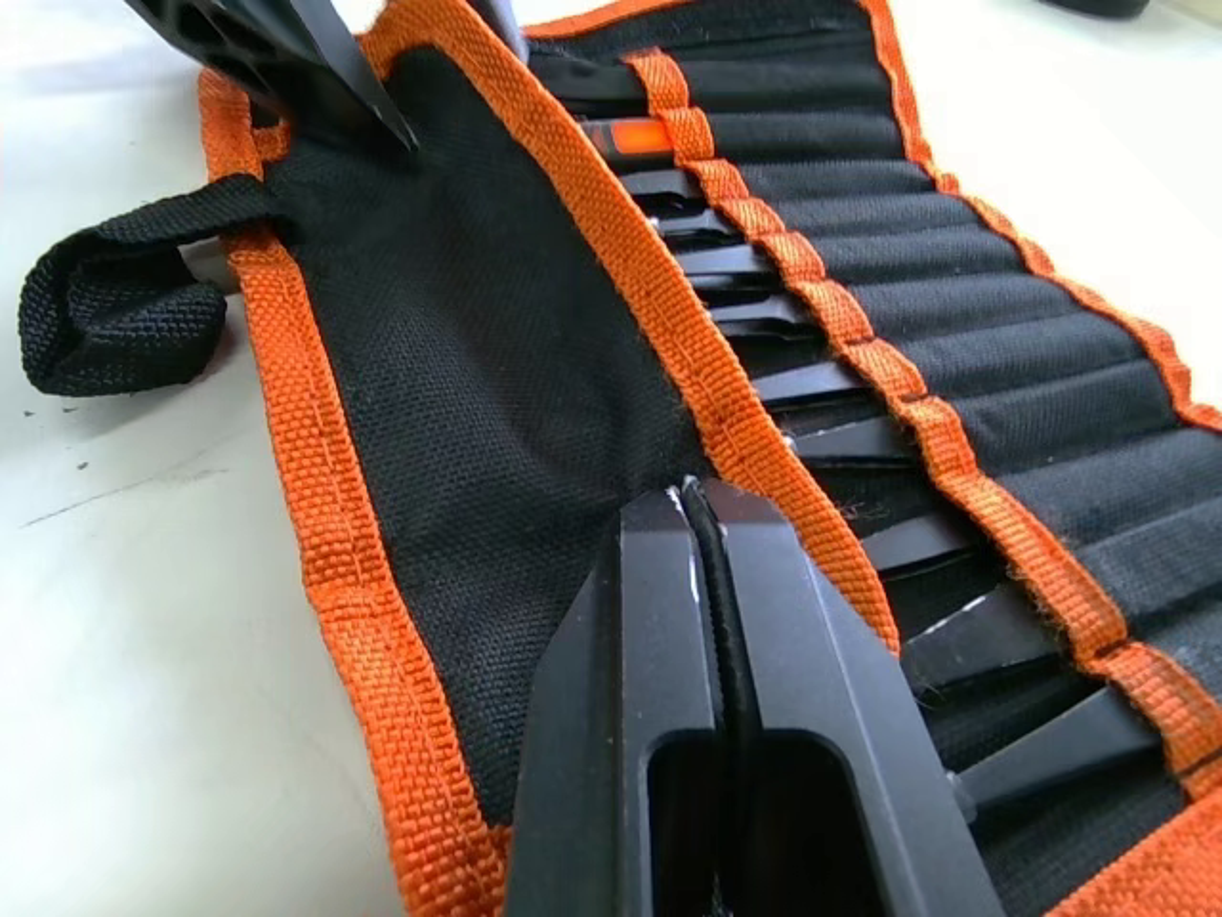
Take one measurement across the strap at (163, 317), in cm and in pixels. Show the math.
True size ~ 2.6 cm
Opposite edges: (128, 215), (185, 381)
Size in the image = sqrt((185 - 128)**2 + (381 - 215)**2) = 176 px
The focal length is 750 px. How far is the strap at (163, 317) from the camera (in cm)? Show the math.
Distance from the camera = focal length * true size / size in the image = 750 * 2.6 / 176 = 11.1 cm
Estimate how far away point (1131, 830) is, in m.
0.09
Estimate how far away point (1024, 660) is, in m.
0.10
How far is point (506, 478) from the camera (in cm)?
10.6
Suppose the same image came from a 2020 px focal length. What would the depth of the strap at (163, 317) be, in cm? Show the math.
Distance from the camera = focal length * true size / size in the image = 2020 * 2.6 / 176 = 29.8 cm
